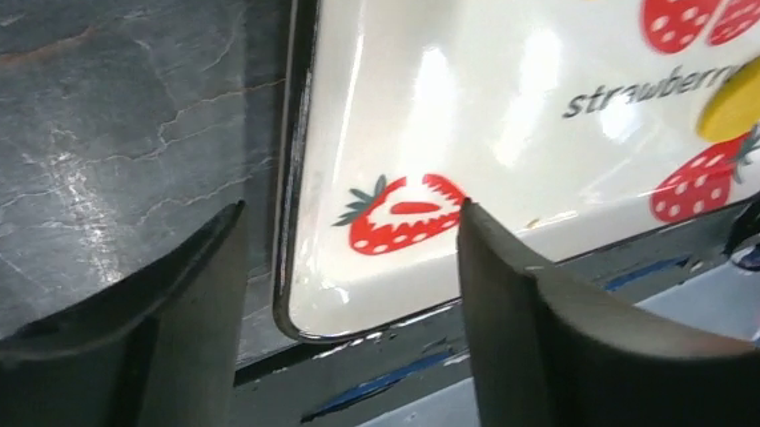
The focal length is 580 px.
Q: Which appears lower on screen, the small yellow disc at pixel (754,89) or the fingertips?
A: the fingertips
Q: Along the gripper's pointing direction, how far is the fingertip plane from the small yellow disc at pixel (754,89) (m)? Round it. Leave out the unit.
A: 0.11
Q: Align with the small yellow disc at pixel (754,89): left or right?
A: right
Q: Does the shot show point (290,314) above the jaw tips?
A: no
